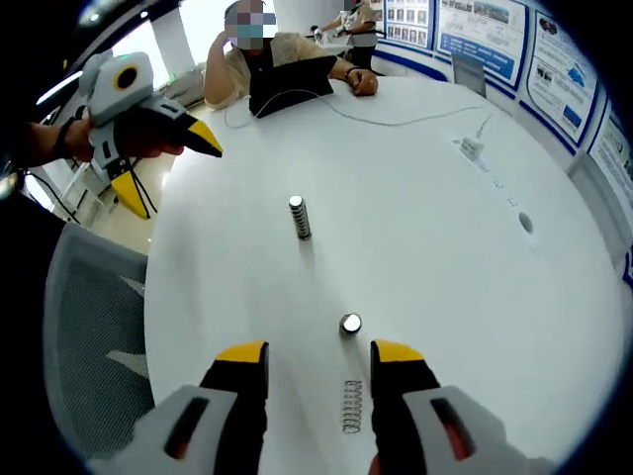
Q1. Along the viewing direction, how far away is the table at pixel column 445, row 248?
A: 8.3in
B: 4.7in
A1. A

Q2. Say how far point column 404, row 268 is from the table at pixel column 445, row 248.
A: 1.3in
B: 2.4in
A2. B

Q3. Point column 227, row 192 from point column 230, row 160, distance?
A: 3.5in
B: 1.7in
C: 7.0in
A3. A

